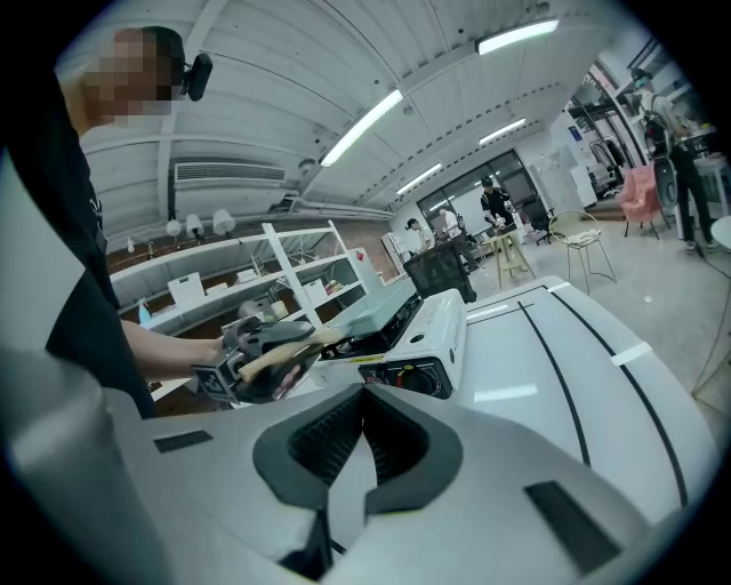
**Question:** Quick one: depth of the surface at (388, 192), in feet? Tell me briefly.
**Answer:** About 12.8 feet.

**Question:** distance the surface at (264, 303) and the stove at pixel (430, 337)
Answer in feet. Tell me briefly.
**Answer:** Close to 5.0 feet.

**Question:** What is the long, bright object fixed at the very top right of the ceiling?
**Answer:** A fluorescent light

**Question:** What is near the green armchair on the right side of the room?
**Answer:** The armchair is pink, not green; a person stands near it.

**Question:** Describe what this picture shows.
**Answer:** A fisheye view from a gripper shows a person in dark clothes beside a white table with a portable stove, in a bright room with shelves and several other people in the background.

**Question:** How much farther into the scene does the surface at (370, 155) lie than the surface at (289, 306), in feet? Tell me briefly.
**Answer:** The gap is 1.2 feet.

